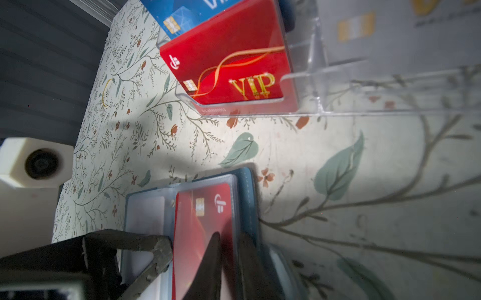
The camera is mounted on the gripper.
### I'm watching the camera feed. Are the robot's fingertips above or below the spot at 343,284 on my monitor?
In the photo, the robot's fingertips are above the spot at 343,284.

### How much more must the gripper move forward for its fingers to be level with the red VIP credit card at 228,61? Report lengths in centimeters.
Counting only the direction the gripper points, the red VIP credit card at 228,61 is ahead of the jaw tips by 4.4 centimeters.

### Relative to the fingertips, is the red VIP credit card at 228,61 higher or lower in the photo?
In the photo, the red VIP credit card at 228,61 appears higher than the fingertips.

